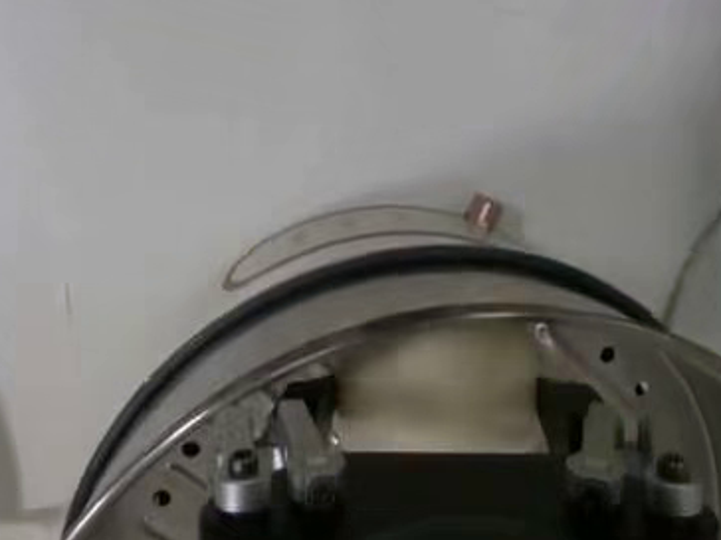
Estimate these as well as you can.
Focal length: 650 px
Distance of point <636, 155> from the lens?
Judging by eye, point <636, 155> is 40.2cm from the camera.

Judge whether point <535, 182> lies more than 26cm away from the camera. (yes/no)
yes

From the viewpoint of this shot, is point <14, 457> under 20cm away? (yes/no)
no

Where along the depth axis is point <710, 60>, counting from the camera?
In camera coordinates, point <710, 60> has a depth of 39.4cm.

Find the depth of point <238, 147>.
From the lens, point <238, 147> is about 36.8cm away.

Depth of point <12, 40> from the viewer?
From the viewpoint of this photo, point <12, 40> is 34.0cm away.

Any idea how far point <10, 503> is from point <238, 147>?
A string stretched from point <10, 503> to point <238, 147> would measure 25.3cm.

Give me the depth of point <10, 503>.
The camera is separated from point <10, 503> by 40.6cm.

